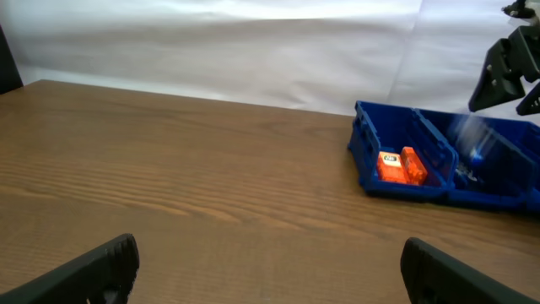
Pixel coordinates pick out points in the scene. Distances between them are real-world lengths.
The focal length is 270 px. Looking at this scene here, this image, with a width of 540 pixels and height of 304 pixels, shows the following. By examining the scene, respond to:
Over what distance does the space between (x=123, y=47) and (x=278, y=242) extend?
521 mm

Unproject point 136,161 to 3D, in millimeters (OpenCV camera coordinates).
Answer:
(-186, 13, 397)

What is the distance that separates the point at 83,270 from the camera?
0.075m

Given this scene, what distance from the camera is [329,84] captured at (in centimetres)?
57.1

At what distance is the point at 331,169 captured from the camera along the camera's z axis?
428 mm

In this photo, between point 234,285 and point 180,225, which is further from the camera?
point 180,225

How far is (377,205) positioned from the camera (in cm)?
36.5

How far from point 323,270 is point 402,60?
44.7cm

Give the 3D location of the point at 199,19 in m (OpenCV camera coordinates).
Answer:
(-0.125, -0.259, 0.528)

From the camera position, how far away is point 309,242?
0.304 metres

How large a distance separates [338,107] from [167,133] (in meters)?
0.358

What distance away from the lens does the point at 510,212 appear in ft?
1.238

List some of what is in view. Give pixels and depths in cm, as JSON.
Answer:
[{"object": "orange packs", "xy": [399, 165], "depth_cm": 39.3}, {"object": "blue tray", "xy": [396, 187], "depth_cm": 36.0}]

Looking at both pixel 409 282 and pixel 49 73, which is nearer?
pixel 409 282

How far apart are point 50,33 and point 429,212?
77.5 centimetres

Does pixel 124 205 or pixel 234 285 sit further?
pixel 124 205

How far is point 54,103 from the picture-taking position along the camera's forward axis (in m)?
0.528

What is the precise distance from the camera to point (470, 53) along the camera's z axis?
20.31 inches
